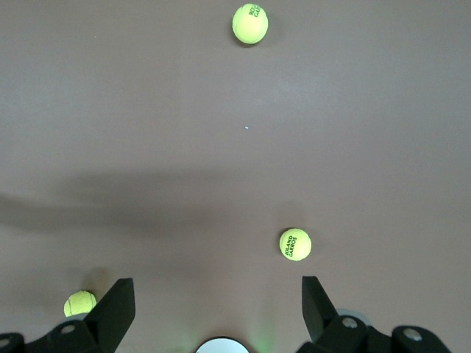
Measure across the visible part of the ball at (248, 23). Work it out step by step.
Actual size ~ 6.7 cm
Opposite edges: (232, 23), (268, 23)
Size in the image = 268 - 232 = 36 px
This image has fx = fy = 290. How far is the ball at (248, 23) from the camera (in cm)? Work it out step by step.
Depth = focal length * actual size / size in the image = 290 * 6.7 / 36 = 54.0 cm
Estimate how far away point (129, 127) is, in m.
0.619
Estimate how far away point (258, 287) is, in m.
0.685
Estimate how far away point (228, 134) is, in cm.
61.8
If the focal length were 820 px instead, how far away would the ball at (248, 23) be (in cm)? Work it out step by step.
Depth = focal length * actual size / size in the image = 820 * 6.7 / 36 = 152.6 cm
